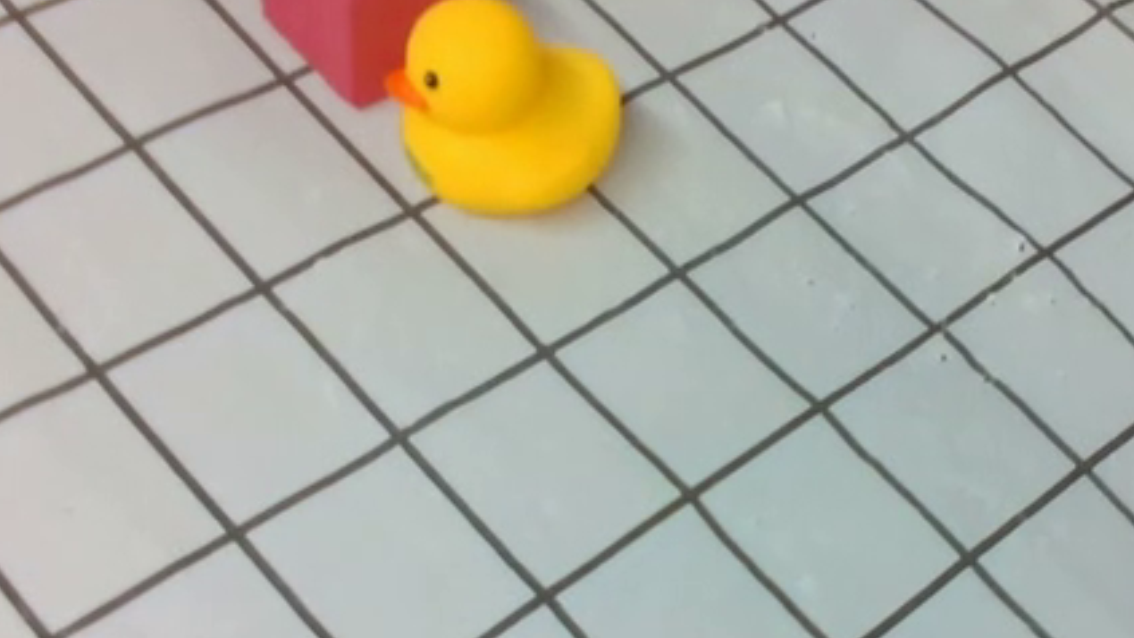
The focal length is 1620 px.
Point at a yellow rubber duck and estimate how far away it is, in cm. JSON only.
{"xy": [508, 116], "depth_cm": 36.0}
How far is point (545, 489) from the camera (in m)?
0.344
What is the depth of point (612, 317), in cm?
37.0
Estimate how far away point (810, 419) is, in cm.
36.5
